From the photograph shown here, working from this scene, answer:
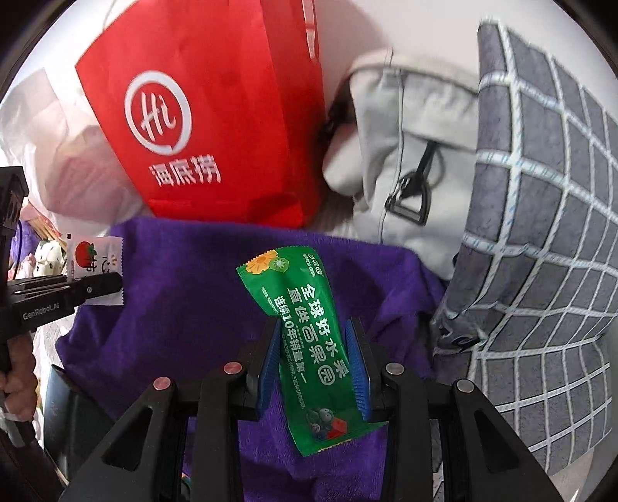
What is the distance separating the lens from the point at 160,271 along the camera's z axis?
23.3 centimetres

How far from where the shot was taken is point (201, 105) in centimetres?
13.2

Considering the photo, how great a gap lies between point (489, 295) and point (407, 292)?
2.42 inches

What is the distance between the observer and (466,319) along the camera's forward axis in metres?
0.118

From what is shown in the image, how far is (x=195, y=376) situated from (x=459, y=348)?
19.9 centimetres

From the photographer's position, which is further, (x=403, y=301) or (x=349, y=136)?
(x=349, y=136)

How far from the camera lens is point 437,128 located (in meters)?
0.120

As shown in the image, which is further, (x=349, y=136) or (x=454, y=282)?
(x=349, y=136)

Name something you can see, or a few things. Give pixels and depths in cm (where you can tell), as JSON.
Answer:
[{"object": "green sachet", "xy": [309, 348], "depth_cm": 11.2}, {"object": "grey backpack", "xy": [406, 155], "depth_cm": 14.9}, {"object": "grey checked cloth", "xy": [541, 232]}]

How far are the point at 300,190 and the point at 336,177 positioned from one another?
0.033 meters

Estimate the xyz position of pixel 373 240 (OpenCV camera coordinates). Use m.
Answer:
(0.050, -0.019, 0.196)

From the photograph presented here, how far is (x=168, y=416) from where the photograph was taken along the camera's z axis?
0.162 feet

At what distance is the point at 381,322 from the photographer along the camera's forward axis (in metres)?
0.162

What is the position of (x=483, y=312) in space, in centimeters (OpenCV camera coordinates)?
(10.2, 3.0, 11.5)

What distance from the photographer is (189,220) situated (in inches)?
9.04

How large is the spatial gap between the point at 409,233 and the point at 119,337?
12.03 inches

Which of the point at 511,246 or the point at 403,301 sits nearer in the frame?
the point at 511,246

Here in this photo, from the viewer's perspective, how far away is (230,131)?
0.151m
